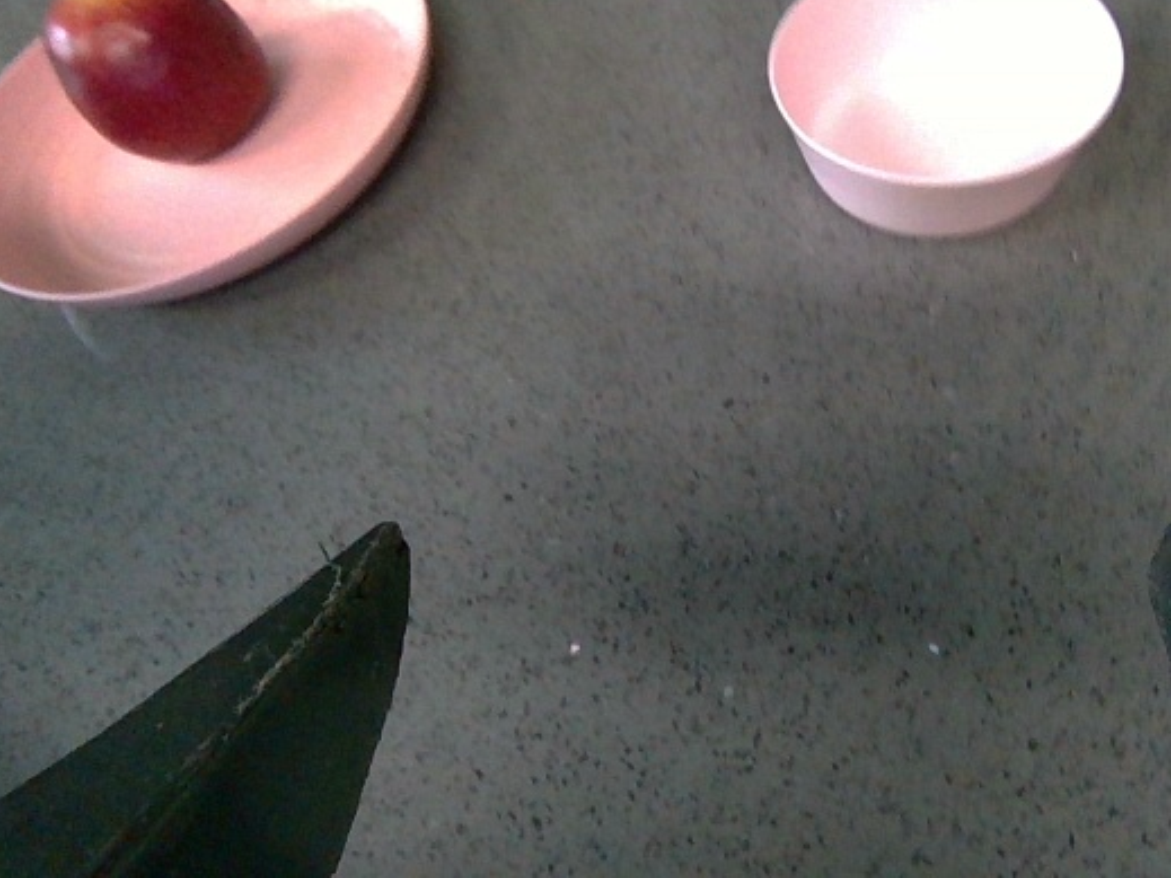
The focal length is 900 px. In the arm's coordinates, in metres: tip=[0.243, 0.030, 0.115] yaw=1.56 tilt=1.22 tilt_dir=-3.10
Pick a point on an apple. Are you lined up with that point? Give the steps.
Apple: pixel (161, 66)
Going straight down, the gripper lands at: (824, 850)
Error right in the image ≈ -0.248 m
Error up in the image ≈ 0.274 m
Image right, in the arm's axes = (cos(yaw), sin(yaw)) = (cos(1.56), sin(1.56)) = (0.011, 1.000)
Image up, in the arm's axes = (-sin(yaw), cos(yaw)) = (-1.000, 0.011)
Move = error right · image right + error up · image up = -0.248 · (0.011, 1.000) + 0.274 · (-1.000, 0.011) = (-0.277, -0.245) m
Goal = tip + move = (0.243, 0.030) + (-0.277, -0.245) = (-0.034, -0.215) m
Distance to move = √((-0.277)² + (-0.245)²) = 0.370 m
Lined up (within 0.02 m)? 0.370 ≥ 0.02, so no
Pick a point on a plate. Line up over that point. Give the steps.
Plate: pixel (91, 224)
Going straight down, the gripper lands at: (824, 850)
Error right in the image ≈ -0.300 m
Error up in the image ≈ 0.241 m
Image right, in the arm's axes = (cos(yaw), sin(yaw)) = (cos(1.56), sin(1.56)) = (0.011, 1.000)
Image up, in the arm's axes = (-sin(yaw), cos(yaw)) = (-1.000, 0.011)
Move = error right · image right + error up · image up = -0.300 · (0.011, 1.000) + 0.241 · (-1.000, 0.011) = (-0.244, -0.297) m
Goal = tip + move = (0.243, 0.030) + (-0.244, -0.297) = (-0.001, -0.267) m
Distance to move = √((-0.244)² + (-0.297)²) = 0.384 m
Lined up before the move (within 0.02 m)? 0.384 ≥ 0.02, so no
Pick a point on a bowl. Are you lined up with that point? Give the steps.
Bowl: pixel (944, 75)
Going straight down, the gripper lands at: (824, 850)
Error right in the image ≈ 0.070 m
Error up in the image ≈ 0.274 m
Image right, in the arm's axes = (cos(yaw), sin(yaw)) = (cos(1.56), sin(1.56)) = (0.011, 1.000)
Image up, in the arm's axes = (-sin(yaw), cos(yaw)) = (-1.000, 0.011)
Move = error right · image right + error up · image up = 0.070 · (0.011, 1.000) + 0.274 · (-1.000, 0.011) = (-0.273, 0.073) m
Goal = tip + move = (0.243, 0.030) + (-0.273, 0.073) = (-0.030, 0.103) m
Distance to move = √((-0.273)² + 0.073²) = 0.283 m
Lined up (within 0.02 m)? 0.283 ≥ 0.02, so no
